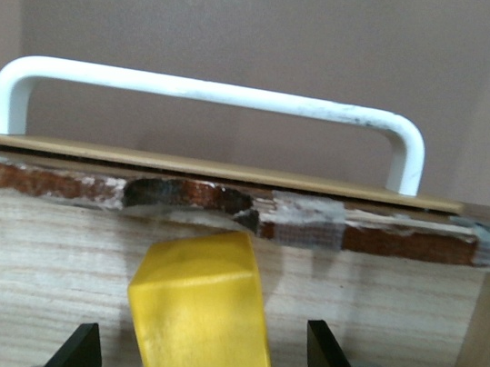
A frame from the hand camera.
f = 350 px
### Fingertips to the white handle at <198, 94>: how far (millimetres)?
Right now, the white handle at <198, 94> is 104 mm from the gripper tips.

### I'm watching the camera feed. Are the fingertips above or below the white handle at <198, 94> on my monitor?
The fingertips appear below the white handle at <198, 94> in the photo.

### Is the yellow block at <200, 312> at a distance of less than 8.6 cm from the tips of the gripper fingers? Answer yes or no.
Yes.

